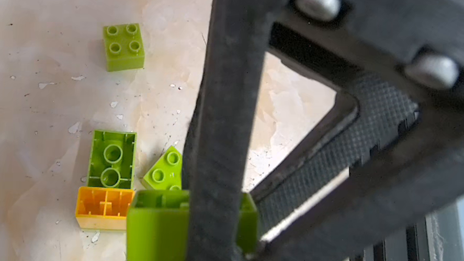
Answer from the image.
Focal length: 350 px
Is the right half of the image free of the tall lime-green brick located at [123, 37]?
yes

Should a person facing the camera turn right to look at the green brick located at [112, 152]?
yes

